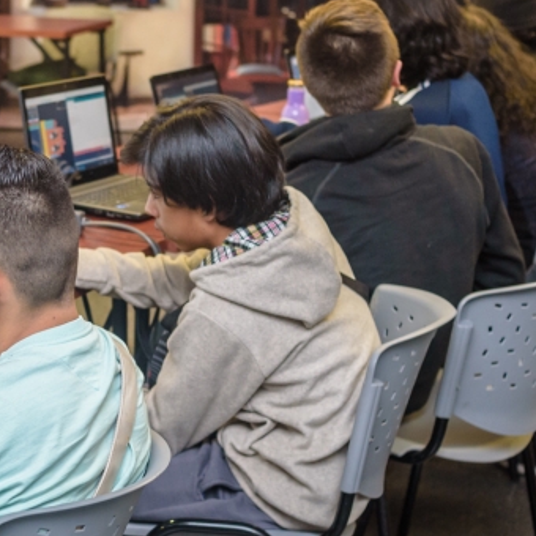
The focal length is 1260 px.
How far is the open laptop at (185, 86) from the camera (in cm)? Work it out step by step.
Edge pixels: (151, 92), (218, 76)
True size ≈ 21.7 cm
Size in pixels = sqrt((218 - 151)^2 + (92 - 76)^2) = 69 px
Depth = focal length * true size / size in pixels = 1260 * 21.7 / 69 = 396.3 cm
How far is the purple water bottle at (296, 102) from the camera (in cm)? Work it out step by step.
Edge pixels: (301, 81), (293, 124)
True size ≈ 13.4 cm
Size in pixels = sqrt((301 - 293)^2 + (124 - 81)^2) = 44 px
Depth = focal length * true size / size in pixels = 1260 * 13.4 / 44 = 383.7 cm
